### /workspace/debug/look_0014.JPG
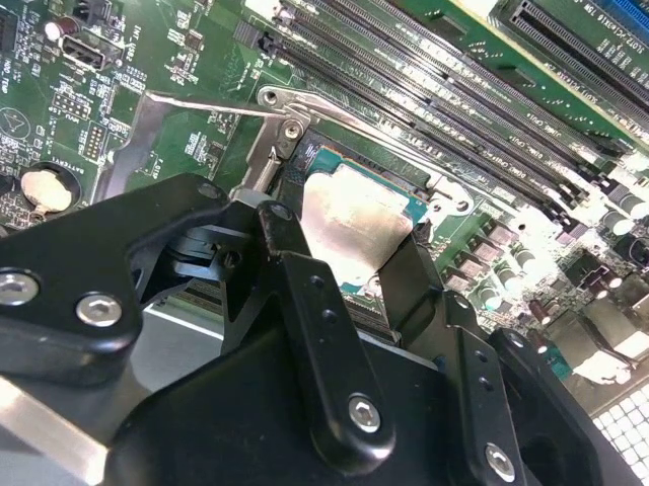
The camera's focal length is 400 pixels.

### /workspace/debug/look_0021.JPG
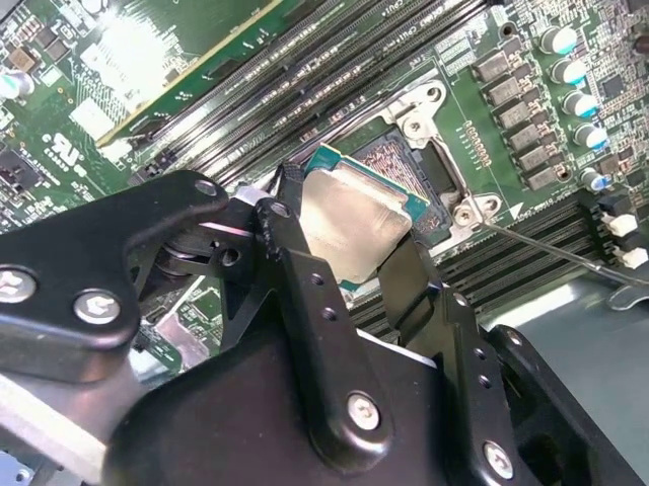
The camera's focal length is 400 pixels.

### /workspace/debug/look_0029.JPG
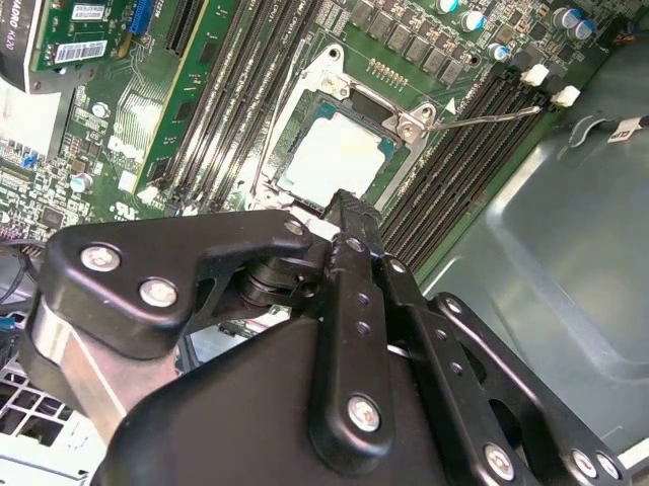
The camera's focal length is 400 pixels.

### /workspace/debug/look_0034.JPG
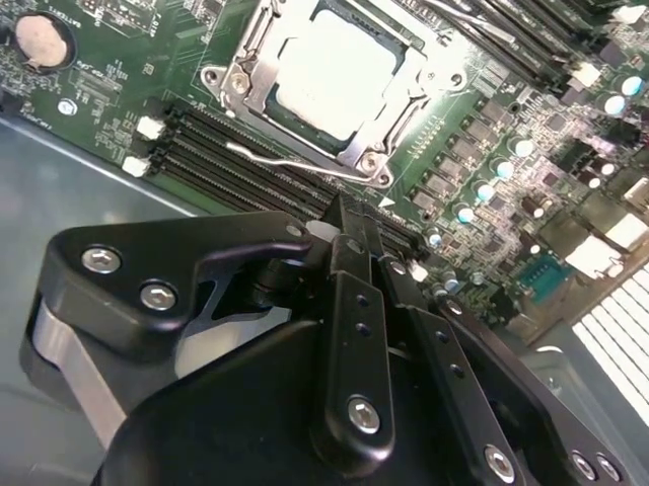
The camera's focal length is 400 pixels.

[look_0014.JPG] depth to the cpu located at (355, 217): 14.1 centimeters.
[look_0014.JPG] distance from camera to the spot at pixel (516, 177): 16.9 centimeters.
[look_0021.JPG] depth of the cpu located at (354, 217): 14.2 centimeters.
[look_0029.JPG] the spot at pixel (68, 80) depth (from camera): 16.2 centimeters.
